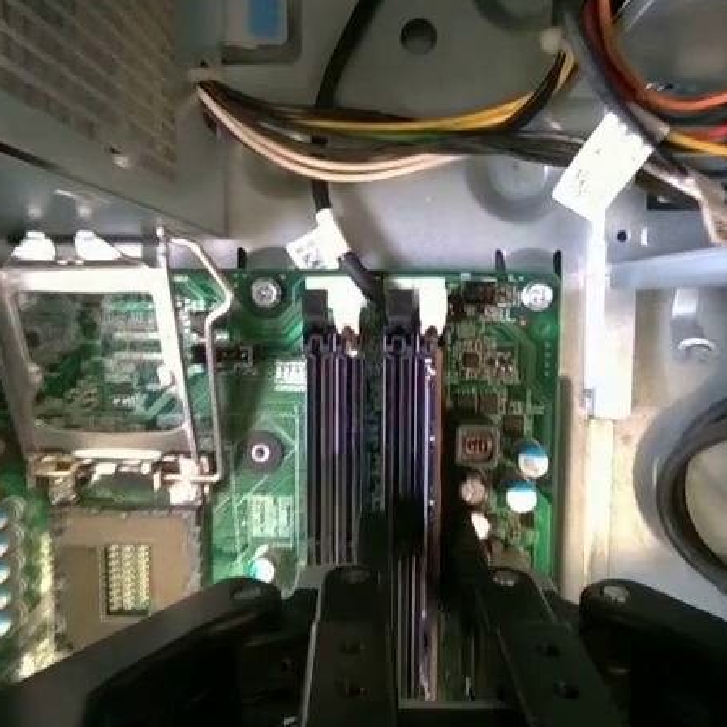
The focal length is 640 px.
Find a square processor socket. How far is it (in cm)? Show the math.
Position in the image: (124, 565)
Edges: (59, 578), (198, 578)
Size in pixels = 198 - 59 = 139 px
True size ≈ 4.0 cm
Distance = focal length · true size / size in pixels = 640 · 4.0 / 139 = 18.4 cm
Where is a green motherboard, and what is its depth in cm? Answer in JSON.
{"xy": [5, 552], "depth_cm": 17.6}
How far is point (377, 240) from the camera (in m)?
0.180
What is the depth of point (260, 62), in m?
0.176
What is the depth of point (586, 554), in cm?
18.9
